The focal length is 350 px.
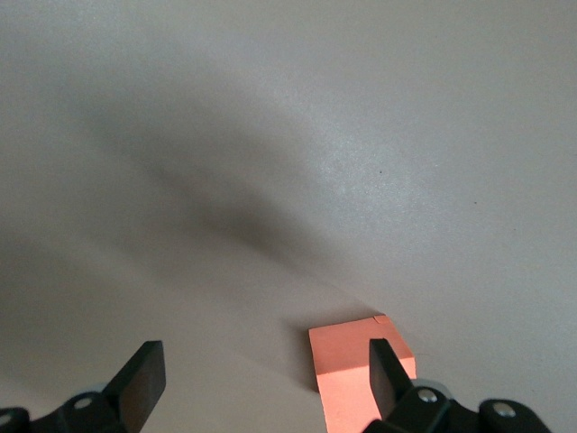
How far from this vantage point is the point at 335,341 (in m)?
0.25

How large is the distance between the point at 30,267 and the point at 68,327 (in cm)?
5.4

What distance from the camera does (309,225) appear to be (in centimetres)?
25.6

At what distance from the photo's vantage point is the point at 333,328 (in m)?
0.26

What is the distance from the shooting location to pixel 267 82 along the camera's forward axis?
237 millimetres

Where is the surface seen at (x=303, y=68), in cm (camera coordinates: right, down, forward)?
(0.9, -10.1, 23.5)

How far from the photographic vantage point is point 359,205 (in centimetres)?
25.3

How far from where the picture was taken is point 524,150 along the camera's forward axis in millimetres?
248

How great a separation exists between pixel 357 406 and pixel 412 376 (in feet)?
0.13

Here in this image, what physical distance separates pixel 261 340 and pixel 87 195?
16.8 centimetres

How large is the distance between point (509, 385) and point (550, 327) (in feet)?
0.19

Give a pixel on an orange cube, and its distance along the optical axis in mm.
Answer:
(361, 380), 215 mm

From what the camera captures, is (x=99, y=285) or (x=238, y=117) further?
(x=99, y=285)

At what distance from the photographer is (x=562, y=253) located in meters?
0.26

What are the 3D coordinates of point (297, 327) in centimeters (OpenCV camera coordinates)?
(0.6, 8.5, 27.0)

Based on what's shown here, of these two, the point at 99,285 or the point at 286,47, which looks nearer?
the point at 286,47

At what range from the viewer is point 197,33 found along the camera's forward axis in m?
0.23
